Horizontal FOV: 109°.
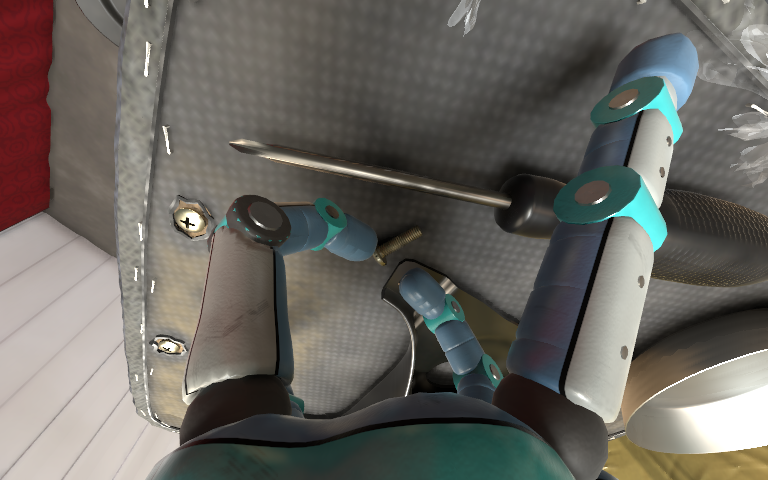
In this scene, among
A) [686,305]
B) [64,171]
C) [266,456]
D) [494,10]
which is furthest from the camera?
[64,171]

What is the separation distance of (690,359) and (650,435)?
0.108 meters

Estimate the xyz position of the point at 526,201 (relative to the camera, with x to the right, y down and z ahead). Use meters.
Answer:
(0.049, -0.013, 0.094)

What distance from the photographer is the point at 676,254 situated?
9.6cm

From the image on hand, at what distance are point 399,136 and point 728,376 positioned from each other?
0.295m

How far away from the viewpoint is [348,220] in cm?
9.8

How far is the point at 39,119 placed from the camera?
693 millimetres

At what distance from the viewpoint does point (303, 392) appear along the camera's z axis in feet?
0.737

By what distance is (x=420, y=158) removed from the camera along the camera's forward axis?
11.1 centimetres

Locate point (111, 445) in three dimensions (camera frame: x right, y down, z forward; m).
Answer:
(-0.784, 0.591, 0.790)

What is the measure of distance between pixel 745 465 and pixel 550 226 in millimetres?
882

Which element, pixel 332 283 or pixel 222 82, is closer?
pixel 222 82

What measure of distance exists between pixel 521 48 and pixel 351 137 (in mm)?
64

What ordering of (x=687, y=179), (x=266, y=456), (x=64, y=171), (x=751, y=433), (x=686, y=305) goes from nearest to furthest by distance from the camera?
(x=266, y=456), (x=687, y=179), (x=686, y=305), (x=751, y=433), (x=64, y=171)

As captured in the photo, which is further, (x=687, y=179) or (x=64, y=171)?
(x=64, y=171)

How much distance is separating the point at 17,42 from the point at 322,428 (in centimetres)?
101.6

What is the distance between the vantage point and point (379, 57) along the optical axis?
0.299 feet

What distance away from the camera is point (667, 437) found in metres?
0.215

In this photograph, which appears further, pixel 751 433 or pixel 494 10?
pixel 751 433

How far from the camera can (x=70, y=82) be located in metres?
0.676

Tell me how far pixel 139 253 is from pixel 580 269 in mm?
183

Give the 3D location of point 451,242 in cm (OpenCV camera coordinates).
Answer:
(3.3, 0.1, 13.5)

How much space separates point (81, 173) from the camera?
0.813 meters
